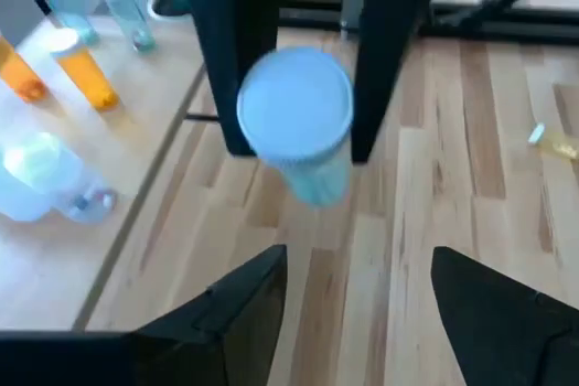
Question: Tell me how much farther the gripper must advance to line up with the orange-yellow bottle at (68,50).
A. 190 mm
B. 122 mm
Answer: A

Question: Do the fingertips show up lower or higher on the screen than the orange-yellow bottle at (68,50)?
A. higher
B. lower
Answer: B

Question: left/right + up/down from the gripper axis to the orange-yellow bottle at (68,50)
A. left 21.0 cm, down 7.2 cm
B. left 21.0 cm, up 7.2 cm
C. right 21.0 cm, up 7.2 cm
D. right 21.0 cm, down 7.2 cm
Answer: B

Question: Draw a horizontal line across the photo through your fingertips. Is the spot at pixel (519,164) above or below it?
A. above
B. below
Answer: A

